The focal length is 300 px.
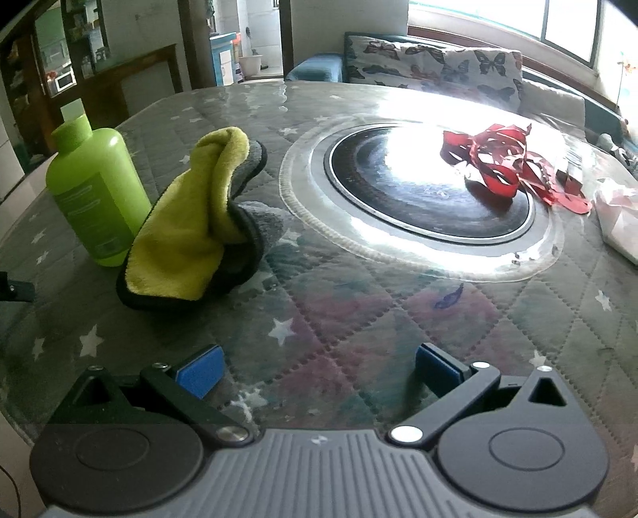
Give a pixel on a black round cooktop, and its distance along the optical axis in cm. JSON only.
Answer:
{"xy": [431, 187], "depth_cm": 26.3}

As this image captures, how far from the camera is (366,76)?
1.39 meters

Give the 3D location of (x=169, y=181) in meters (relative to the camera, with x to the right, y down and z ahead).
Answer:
(-0.159, -0.101, 0.277)

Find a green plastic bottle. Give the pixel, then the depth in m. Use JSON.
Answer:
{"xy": [94, 191], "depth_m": 0.145}

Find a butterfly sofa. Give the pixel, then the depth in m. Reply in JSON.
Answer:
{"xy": [439, 64], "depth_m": 1.302}

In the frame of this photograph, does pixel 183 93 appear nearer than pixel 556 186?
No

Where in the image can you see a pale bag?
(622, 215)

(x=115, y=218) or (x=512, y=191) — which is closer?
(x=115, y=218)

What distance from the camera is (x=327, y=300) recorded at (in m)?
0.18

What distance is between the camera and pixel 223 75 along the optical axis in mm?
2572

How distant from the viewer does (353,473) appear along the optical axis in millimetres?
44

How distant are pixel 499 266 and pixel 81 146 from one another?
1.005 ft

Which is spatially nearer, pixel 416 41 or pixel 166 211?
pixel 166 211

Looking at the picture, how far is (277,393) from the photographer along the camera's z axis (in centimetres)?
14.1

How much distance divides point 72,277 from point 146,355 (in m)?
0.13

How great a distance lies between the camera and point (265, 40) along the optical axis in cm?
308.8

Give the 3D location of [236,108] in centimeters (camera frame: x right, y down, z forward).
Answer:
(-13.6, -27.7, 42.2)

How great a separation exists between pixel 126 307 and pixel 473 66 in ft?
6.47

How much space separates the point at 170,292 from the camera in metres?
0.15

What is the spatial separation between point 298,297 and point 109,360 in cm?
13.2

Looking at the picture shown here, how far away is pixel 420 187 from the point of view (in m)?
0.26
